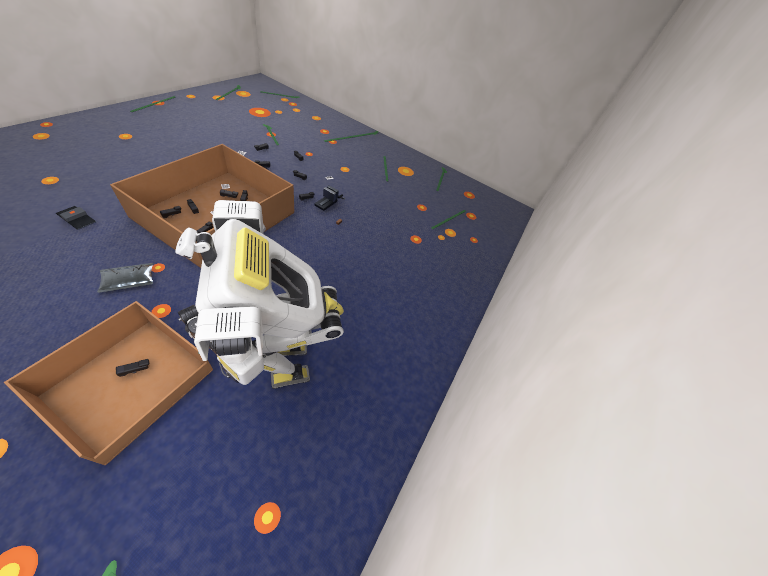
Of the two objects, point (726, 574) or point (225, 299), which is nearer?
point (726, 574)

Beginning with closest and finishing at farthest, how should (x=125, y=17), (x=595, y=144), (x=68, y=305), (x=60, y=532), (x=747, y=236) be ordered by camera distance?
1. (x=747, y=236)
2. (x=60, y=532)
3. (x=68, y=305)
4. (x=595, y=144)
5. (x=125, y=17)

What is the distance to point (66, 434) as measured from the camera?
136.4cm

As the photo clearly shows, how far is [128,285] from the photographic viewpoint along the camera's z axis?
2015 mm

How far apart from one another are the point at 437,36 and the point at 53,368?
4149mm

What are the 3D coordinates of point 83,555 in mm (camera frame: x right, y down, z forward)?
(-1251, 1114, 1258)

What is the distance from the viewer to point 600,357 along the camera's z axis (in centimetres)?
61.1

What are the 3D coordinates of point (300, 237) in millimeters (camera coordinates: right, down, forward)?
(-730, -441, 2640)

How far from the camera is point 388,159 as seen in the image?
3.779 meters

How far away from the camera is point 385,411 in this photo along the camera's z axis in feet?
6.124

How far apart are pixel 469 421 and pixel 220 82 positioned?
517.3 centimetres

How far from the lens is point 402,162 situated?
3803 millimetres

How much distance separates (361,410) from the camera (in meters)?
1.842

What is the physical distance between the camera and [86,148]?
2795 millimetres

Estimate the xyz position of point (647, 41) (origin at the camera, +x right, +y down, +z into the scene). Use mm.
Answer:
(2161, -2021, 2477)

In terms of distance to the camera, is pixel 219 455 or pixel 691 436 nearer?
pixel 691 436

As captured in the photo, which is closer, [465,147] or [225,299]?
[225,299]

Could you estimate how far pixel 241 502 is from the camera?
1463mm

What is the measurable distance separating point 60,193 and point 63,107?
1.352 m

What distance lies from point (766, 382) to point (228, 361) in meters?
1.216

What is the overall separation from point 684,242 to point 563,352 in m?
0.342

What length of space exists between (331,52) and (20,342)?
4208 millimetres

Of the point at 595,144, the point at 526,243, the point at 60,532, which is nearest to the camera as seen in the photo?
the point at 60,532
